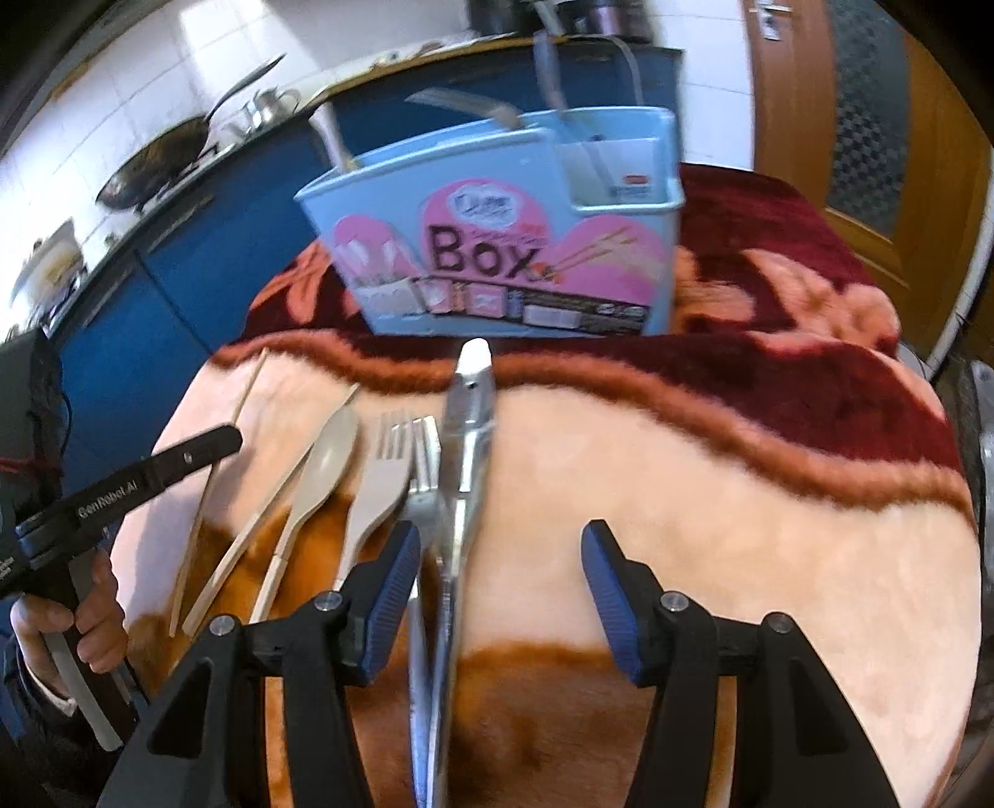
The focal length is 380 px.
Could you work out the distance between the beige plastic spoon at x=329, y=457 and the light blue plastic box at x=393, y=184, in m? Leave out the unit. 0.130
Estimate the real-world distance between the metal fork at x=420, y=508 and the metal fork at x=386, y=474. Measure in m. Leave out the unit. 0.024
